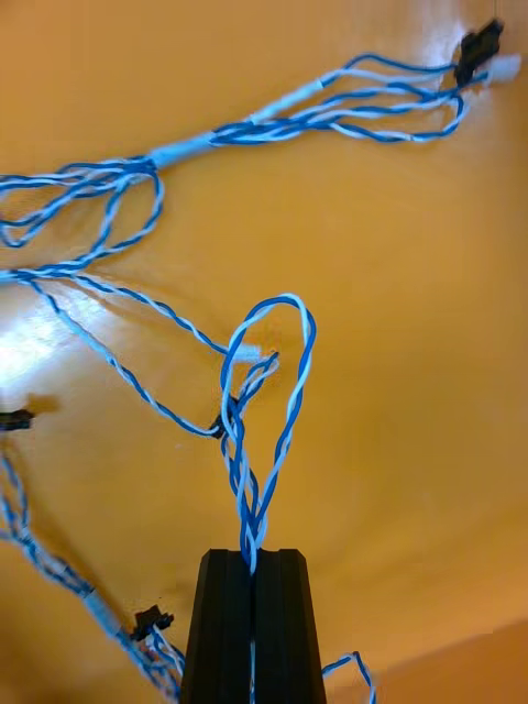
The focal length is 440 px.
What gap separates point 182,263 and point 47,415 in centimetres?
7.3

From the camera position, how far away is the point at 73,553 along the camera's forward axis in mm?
166

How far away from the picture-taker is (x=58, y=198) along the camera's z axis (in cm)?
12.7

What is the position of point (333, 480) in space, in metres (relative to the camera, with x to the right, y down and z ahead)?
(0.027, 0.044, 0.149)

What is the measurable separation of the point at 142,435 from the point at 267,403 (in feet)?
0.149

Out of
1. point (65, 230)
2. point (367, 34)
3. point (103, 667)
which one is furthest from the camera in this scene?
point (103, 667)

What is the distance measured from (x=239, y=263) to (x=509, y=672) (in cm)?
16.8

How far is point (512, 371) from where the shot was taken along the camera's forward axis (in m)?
0.135

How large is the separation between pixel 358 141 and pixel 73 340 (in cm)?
10.7

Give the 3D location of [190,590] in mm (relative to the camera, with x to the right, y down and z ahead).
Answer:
(-24, 92, 166)

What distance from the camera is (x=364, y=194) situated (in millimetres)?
125

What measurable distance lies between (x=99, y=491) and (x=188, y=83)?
13.7 centimetres

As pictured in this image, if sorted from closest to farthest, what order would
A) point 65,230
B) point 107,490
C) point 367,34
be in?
point 367,34 → point 65,230 → point 107,490

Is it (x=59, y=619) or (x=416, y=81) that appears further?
(x=59, y=619)

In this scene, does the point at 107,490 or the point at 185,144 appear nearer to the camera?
the point at 185,144

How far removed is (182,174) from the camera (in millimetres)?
127

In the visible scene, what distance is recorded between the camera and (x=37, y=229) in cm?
13.2

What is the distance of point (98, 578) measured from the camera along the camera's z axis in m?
0.168

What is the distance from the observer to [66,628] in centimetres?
17.7

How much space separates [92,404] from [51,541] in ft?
0.202

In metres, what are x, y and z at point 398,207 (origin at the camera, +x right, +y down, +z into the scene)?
(0.042, -0.042, 0.125)

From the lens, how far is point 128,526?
16.1 centimetres

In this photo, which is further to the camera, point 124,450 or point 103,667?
point 103,667
